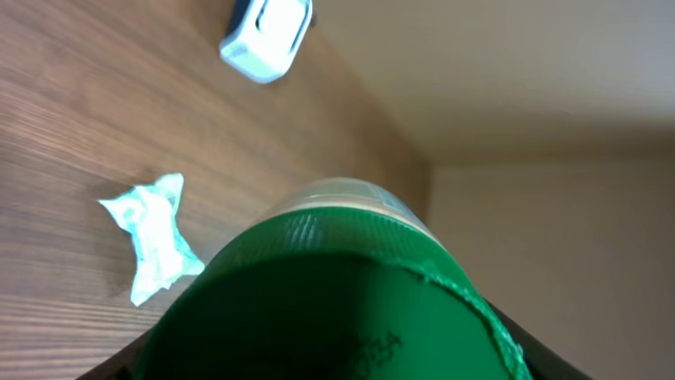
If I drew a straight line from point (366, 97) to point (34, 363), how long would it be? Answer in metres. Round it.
approximately 0.61 m

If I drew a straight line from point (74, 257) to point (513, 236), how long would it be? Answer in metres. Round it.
approximately 0.76 m

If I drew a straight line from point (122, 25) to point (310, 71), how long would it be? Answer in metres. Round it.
approximately 0.28 m

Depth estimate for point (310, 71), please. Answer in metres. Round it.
approximately 0.57 m

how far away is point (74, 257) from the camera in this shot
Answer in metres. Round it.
approximately 0.31 m

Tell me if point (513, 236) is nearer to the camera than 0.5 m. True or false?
false

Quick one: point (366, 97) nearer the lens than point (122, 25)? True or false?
false

